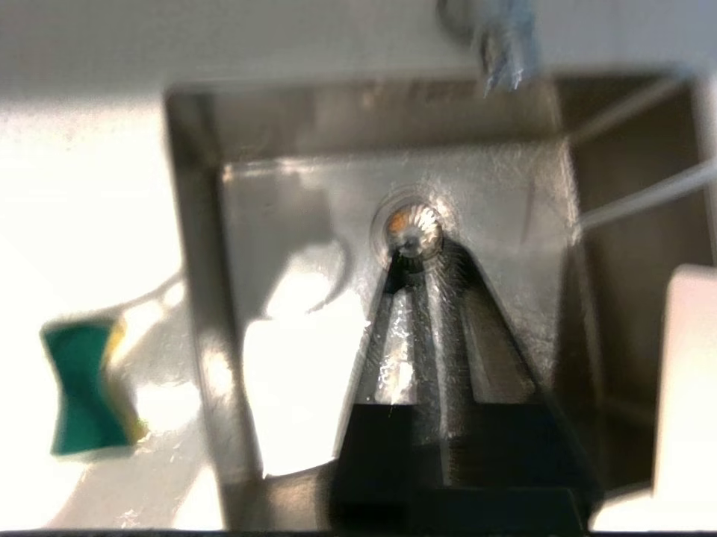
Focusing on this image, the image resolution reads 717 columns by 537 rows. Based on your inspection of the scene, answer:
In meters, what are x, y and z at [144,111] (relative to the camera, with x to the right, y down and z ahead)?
(-0.158, -0.117, 0.373)

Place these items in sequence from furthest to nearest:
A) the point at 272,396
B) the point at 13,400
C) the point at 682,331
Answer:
the point at 272,396 → the point at 682,331 → the point at 13,400

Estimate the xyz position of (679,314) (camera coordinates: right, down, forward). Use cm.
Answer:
(31.8, 4.5, 45.8)

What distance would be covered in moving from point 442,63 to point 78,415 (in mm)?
397

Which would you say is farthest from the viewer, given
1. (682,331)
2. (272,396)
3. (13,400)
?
(272,396)

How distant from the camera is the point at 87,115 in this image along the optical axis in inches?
14.34

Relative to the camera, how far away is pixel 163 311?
0.37 metres

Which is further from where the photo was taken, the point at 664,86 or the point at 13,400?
the point at 664,86

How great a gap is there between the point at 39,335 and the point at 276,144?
0.29m

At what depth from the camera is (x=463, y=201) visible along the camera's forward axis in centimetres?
65.7

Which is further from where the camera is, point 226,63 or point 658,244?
point 658,244

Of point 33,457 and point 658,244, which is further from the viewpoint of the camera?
point 658,244

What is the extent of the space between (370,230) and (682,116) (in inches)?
14.66

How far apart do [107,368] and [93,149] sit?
6.27 inches

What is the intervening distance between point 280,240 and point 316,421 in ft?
0.77

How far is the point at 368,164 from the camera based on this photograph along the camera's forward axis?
625mm

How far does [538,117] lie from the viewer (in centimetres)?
55.7

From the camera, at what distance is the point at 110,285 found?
366 mm

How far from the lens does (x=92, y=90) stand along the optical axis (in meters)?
0.36

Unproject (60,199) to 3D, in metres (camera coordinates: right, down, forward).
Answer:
(-0.212, -0.049, 0.360)

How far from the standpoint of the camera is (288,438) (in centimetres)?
61.5

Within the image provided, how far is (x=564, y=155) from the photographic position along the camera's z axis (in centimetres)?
66.2

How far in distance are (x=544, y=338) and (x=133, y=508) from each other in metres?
0.53
